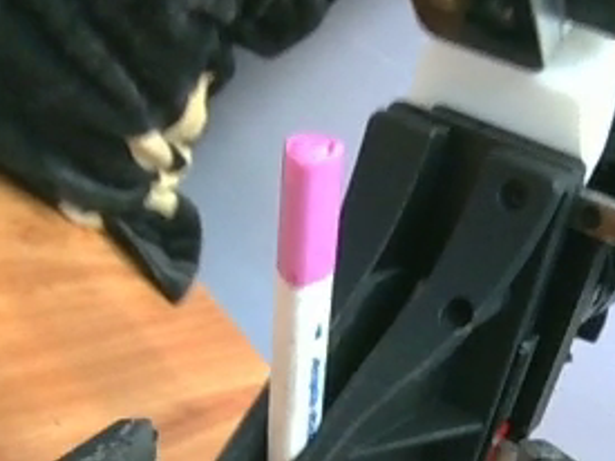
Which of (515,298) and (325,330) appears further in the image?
(515,298)

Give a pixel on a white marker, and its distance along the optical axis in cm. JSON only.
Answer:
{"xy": [289, 361], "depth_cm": 19.6}

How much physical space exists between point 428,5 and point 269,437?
12.2 cm

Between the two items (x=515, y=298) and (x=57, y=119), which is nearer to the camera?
(x=515, y=298)

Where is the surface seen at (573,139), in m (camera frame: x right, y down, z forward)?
(0.071, -0.024, 0.235)

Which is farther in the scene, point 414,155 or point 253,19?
point 253,19

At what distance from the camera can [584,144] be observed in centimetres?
23.6

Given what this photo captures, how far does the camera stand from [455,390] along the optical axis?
0.795 feet

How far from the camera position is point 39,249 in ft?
2.009

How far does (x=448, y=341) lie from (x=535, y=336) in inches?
1.53

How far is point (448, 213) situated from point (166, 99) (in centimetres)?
45.7

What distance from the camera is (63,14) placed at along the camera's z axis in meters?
0.573

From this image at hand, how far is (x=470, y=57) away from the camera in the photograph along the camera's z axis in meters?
0.248

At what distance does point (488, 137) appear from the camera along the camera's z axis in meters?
0.233

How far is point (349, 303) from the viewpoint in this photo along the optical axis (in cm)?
23.1

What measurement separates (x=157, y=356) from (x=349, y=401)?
42.4 cm

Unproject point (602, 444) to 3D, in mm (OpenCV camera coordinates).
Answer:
(246, 177, 702)

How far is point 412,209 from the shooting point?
23.9cm
